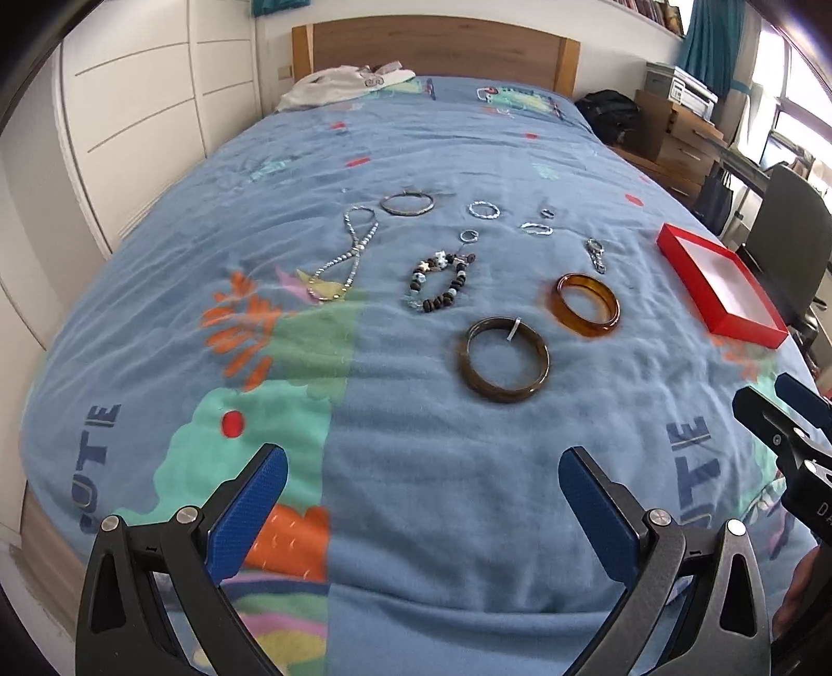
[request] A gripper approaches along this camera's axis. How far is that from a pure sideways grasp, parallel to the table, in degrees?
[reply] 51°
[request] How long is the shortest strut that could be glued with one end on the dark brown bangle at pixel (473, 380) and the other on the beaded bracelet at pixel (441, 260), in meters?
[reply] 0.046 meters
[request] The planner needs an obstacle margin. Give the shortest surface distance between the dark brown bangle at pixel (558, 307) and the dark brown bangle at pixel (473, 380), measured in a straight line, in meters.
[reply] 0.060 meters
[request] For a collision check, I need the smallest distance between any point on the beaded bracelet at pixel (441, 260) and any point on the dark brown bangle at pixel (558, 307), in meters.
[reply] 0.082 meters
